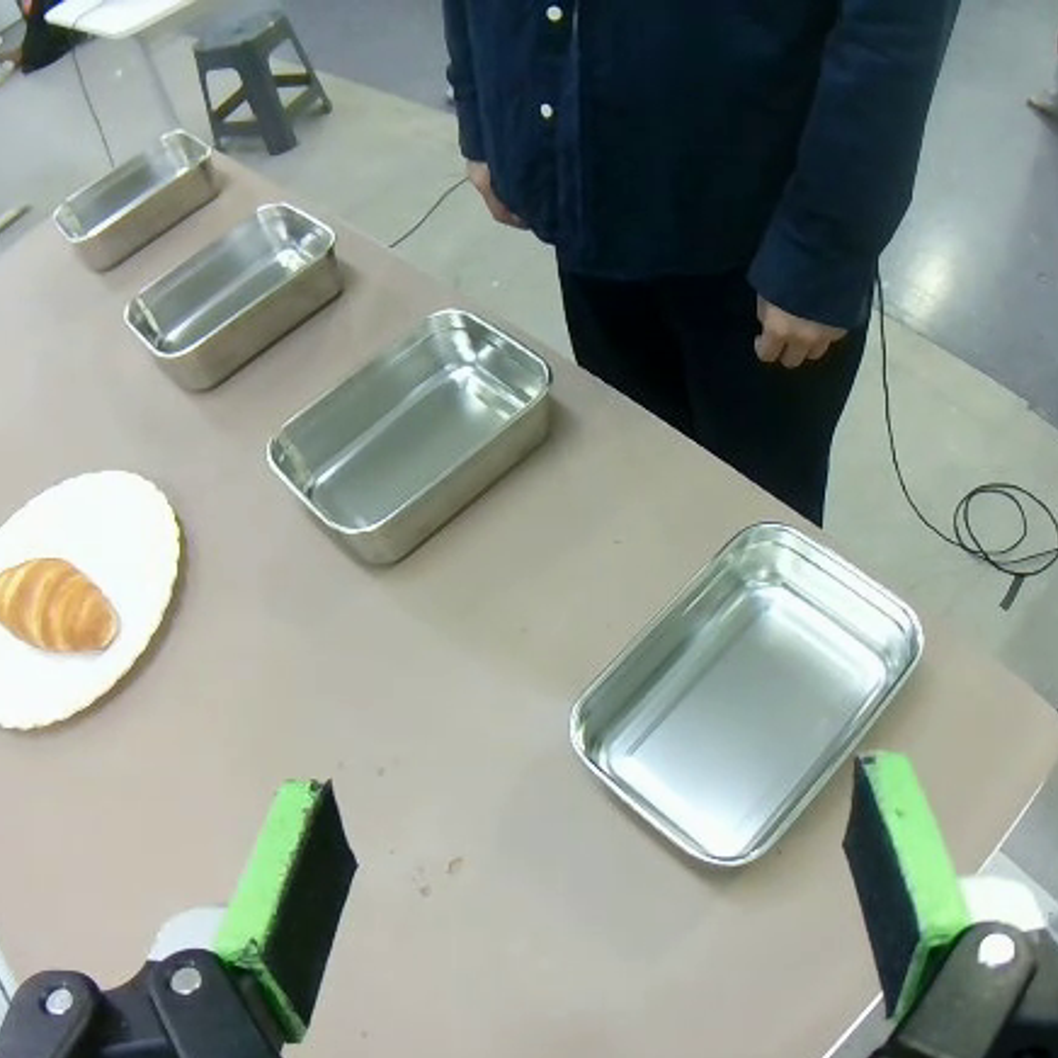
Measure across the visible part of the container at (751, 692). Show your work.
True size ≈ 18.6 cm
Edges: (639, 817), (851, 564)
Apparent size = √((851 − 639)² + (817 − 564)²) = 330 px
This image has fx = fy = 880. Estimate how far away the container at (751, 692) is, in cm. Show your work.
Distance from the camera = focal length × true size ÷ apparent size = 880 × 18.6 ÷ 330 = 49.6 cm
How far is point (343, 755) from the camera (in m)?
0.515
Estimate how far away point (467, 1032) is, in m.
0.427
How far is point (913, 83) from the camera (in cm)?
49.5
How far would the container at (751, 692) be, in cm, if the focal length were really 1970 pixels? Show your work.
Distance from the camera = focal length × true size ÷ apparent size = 1970 × 18.6 ÷ 330 = 111.0 cm
